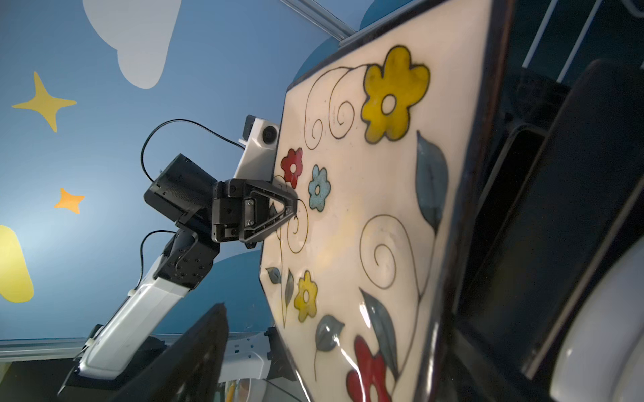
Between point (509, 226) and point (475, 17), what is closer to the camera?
point (475, 17)

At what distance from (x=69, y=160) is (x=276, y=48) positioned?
0.57 meters

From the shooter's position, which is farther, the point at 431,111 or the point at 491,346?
the point at 431,111

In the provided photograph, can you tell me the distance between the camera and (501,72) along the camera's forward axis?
0.07m

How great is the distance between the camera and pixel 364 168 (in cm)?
13.1

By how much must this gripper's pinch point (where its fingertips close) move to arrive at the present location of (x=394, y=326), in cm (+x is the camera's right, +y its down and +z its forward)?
(3.3, 1.1, 0.8)

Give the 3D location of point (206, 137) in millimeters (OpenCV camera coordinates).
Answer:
(-330, -120, 631)

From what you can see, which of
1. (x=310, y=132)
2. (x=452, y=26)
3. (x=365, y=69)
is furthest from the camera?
(x=310, y=132)

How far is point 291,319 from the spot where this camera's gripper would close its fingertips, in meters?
0.11

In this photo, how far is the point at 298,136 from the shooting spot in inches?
8.57

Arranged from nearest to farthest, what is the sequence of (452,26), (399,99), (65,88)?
1. (452,26)
2. (399,99)
3. (65,88)

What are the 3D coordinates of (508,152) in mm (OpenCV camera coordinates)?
(123, -19, 150)

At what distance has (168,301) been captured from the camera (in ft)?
1.11

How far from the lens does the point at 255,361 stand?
0.44 metres

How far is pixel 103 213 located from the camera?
22.92 inches

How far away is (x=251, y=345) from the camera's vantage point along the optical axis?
0.46 metres

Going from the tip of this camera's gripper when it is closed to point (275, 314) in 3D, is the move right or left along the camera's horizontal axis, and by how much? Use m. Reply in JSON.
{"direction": "left", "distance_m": 0.044}

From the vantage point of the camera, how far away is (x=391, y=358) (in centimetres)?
10.2

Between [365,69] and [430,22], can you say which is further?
[365,69]

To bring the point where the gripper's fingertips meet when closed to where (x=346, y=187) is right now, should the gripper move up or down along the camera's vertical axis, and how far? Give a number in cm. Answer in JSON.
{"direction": "up", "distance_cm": 4.8}

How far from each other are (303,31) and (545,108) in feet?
2.18

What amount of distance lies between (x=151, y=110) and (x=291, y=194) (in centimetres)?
56.5

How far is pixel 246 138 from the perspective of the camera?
0.28m

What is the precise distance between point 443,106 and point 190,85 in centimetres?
67.1

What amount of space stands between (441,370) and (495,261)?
0.07 metres

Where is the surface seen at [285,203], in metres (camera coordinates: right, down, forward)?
(-0.037, 0.018, 0.220)

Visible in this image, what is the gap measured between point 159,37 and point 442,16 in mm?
685
